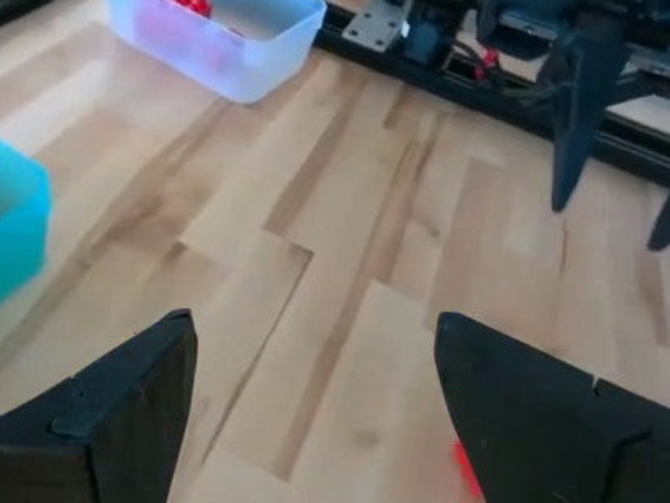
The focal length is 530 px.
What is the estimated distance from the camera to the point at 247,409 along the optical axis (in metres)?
0.29

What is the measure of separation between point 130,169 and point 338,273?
174 mm

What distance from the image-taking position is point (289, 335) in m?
0.33

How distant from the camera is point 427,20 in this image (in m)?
0.54

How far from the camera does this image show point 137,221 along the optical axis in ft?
1.15

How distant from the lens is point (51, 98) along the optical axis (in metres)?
0.41

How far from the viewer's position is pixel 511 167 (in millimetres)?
512

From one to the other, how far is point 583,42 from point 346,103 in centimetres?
28.9

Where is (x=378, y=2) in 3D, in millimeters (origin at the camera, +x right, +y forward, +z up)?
(49, 606, 286)

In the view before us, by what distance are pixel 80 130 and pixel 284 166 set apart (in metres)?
0.17

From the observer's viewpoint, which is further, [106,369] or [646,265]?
[646,265]

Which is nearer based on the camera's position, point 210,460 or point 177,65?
point 210,460

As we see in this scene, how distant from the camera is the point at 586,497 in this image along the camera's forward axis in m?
0.07

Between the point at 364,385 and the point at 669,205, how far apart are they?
181mm

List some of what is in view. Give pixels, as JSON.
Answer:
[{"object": "clear bin", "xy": [216, 12]}]

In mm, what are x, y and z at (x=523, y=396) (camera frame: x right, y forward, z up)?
(27, 80, -21)

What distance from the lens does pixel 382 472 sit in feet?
0.95

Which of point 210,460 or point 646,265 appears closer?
point 210,460
